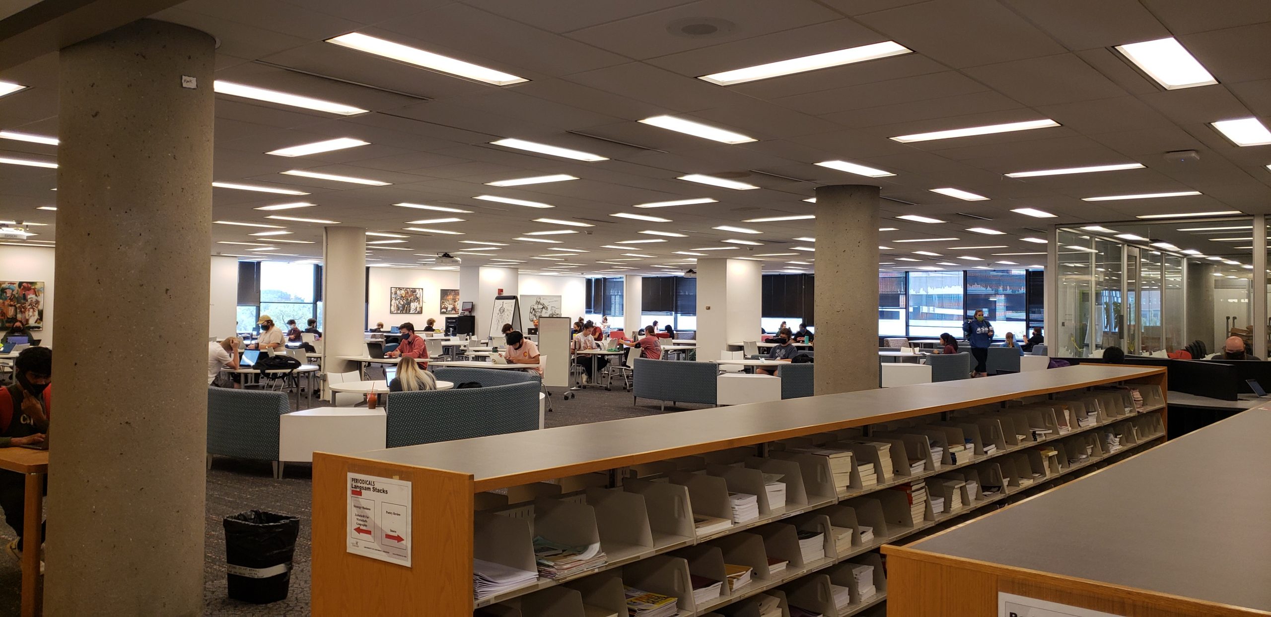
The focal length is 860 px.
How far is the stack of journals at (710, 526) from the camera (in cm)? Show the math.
Edge pixels: (694, 525), (732, 525)
Physical span: about 14.3 cm
Apparent span = 732 - 694 = 38 px
Depth = focal length * physical span / apparent span = 860 * 14.3 / 38 = 323.6 cm
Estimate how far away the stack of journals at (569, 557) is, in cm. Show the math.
Edge pixels: (534, 554), (607, 562)
Physical span: about 22.8 cm
Apparent span = sqrt((607 - 534)^2 + (562 - 554)^2) = 73 px
Depth = focal length * physical span / apparent span = 860 * 22.8 / 73 = 268.6 cm
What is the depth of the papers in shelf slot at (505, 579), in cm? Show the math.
Edge pixels: (473, 578), (538, 578)
Physical span: about 18.6 cm
Apparent span = 538 - 473 = 65 px
Depth = focal length * physical span / apparent span = 860 * 18.6 / 65 = 246.1 cm
